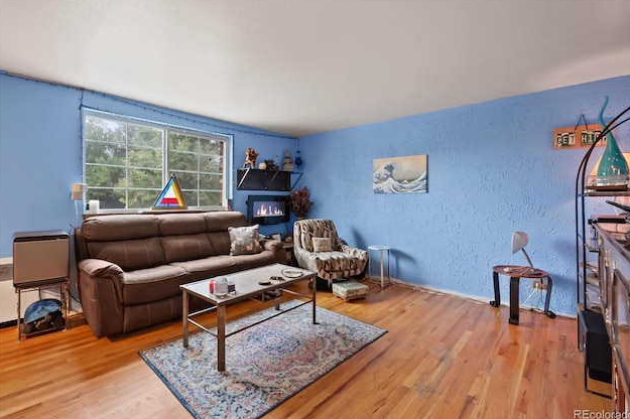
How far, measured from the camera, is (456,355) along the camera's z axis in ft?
7.37

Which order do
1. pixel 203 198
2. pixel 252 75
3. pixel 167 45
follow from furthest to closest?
pixel 203 198 > pixel 252 75 > pixel 167 45

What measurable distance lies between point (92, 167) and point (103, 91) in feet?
2.82

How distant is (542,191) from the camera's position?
306 cm

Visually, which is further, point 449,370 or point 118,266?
point 118,266

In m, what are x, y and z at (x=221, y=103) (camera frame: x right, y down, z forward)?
(-1.14, -1.29, 3.50)

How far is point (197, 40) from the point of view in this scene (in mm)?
2110

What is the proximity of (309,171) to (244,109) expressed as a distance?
6.03 feet

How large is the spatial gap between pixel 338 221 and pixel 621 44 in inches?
142

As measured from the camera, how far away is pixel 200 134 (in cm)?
417

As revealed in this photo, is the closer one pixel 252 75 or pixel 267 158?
pixel 252 75

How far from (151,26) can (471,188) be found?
354 cm

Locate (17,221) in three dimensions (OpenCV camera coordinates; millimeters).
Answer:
(-2863, 111, 2791)

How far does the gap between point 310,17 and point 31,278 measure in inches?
123

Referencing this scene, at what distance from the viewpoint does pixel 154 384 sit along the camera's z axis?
1.89 metres

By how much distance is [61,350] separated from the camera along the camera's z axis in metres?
2.32

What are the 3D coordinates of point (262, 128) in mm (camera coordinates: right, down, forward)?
(-867, -1347, 4778)

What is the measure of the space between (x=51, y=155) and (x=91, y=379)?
7.53 ft

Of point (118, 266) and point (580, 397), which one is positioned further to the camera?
point (118, 266)

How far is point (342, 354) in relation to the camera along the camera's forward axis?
225cm

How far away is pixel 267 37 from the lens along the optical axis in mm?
2054

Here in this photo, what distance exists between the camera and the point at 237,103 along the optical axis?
3497 mm

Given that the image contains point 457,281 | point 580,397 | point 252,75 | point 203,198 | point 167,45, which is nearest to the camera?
point 580,397
